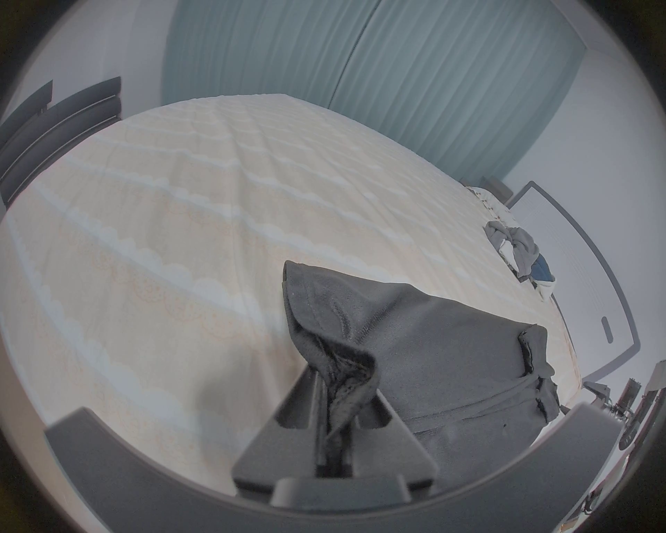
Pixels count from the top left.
<question>does the point at (265, 357) exceed 0.06 m in distance from the camera</question>
<answer>yes</answer>
<question>Give me the direct distance from the point at (389, 113) to the point at (265, 357). Reply in plain English.</question>
<answer>About 1.606 m.</answer>
<question>Estimate the distance from the camera to the point at (231, 375). Reply in plain English.</question>
<answer>Approximately 0.084 m.</answer>
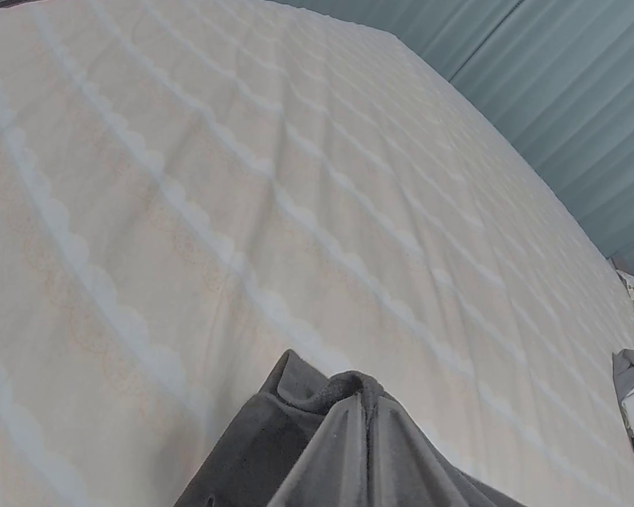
<question>does the point at (412, 81) exceed 1 m in distance from the camera</question>
<answer>no</answer>
<question>Give me the direct distance from the point at (305, 177) to the point at (293, 189). Reply in plain English.</question>
<answer>About 0.022 m.</answer>
<question>Estimate the distance from the camera to the point at (293, 189). Reply in plain English.</question>
<answer>Approximately 0.257 m.</answer>
